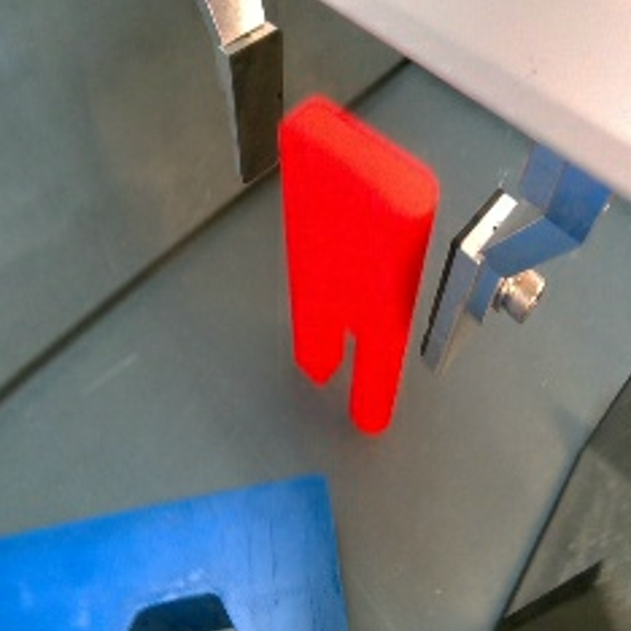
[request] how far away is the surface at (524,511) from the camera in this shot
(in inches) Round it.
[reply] 7 inches
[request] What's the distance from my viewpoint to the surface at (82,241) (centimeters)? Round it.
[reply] 21 centimeters
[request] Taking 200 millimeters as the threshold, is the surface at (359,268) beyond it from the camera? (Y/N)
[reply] N
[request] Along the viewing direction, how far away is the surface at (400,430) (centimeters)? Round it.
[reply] 19 centimeters
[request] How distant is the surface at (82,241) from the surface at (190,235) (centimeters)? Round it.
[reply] 6 centimeters
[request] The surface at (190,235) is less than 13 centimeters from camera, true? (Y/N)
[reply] N
